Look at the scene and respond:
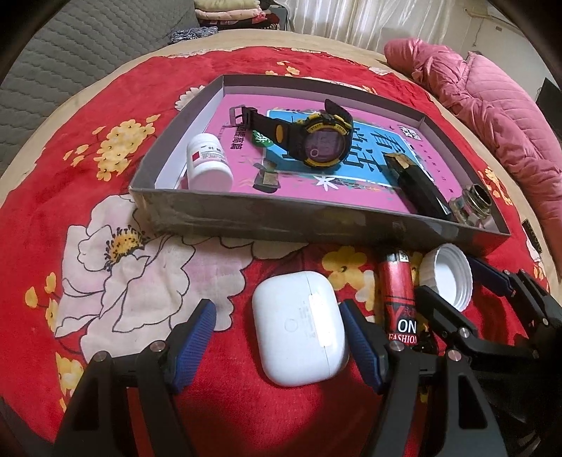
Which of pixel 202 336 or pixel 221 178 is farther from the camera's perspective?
pixel 221 178

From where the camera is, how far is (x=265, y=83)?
0.221 metres

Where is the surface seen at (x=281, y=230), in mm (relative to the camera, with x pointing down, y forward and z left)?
(-9, 119, -2)

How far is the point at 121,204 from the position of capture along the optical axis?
12.0 cm

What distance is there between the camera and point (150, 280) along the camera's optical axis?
0.344 ft

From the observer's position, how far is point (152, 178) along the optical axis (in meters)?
0.114

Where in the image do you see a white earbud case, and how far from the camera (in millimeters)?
(299, 327), 94 millimeters

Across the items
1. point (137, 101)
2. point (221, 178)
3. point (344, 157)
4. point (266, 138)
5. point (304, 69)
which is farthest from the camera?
point (304, 69)

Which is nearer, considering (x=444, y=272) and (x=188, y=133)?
(x=444, y=272)

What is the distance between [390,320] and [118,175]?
0.783 ft

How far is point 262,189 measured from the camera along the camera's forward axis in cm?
14.0

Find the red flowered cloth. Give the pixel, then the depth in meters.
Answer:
(116, 148), 0.161 meters

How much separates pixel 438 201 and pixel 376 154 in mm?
81

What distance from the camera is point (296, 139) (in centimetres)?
13.6

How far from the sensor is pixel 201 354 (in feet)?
0.284

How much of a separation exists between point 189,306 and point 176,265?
25 mm

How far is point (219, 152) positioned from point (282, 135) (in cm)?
5.2

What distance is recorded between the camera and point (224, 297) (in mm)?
111

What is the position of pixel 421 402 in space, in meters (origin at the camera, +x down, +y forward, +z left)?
(0.095, 0.084, -0.087)
